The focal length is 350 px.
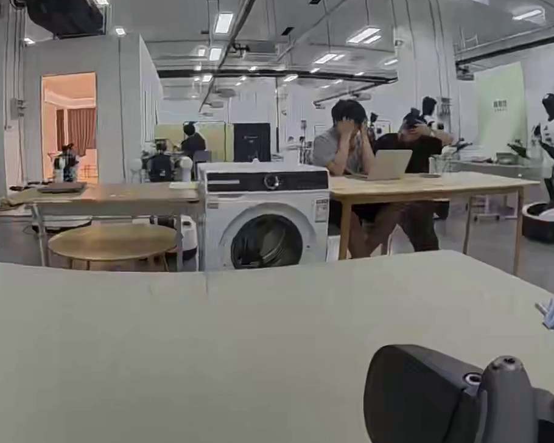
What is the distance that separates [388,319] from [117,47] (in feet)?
21.232

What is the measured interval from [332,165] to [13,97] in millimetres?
5712

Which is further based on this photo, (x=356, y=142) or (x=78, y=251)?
(x=356, y=142)

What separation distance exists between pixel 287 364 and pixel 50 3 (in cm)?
579.0

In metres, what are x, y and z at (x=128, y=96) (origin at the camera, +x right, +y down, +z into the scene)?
(-2.646, -2.297, 5.612)

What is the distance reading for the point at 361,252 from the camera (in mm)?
2241

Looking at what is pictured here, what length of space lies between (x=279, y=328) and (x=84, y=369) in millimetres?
421

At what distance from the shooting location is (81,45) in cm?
508.8

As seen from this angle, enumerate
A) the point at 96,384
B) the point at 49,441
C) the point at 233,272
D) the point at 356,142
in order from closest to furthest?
the point at 49,441
the point at 96,384
the point at 233,272
the point at 356,142

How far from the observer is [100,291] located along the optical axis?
856mm

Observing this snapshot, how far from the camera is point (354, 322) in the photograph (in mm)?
802

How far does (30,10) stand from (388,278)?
5.899 m

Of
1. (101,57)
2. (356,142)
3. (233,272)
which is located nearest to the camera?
(233,272)

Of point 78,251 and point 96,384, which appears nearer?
point 96,384

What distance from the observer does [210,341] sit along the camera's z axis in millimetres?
689

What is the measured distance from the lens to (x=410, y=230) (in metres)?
2.519

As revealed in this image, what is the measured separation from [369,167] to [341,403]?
6.835 feet

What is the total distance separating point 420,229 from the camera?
8.109 feet

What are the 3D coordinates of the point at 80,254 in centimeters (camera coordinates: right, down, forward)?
(-95.8, 18.5, 152.6)

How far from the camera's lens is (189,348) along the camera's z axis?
2.133 ft

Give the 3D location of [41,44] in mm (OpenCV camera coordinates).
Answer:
(-4231, -3327, 4798)

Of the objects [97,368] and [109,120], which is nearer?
[97,368]

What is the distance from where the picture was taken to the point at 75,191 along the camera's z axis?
5.022ft
